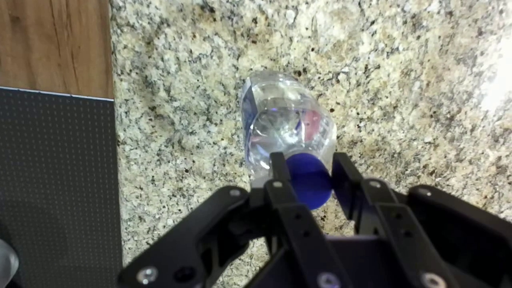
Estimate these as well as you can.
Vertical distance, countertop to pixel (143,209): 0 centimetres.
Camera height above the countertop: 32 centimetres.
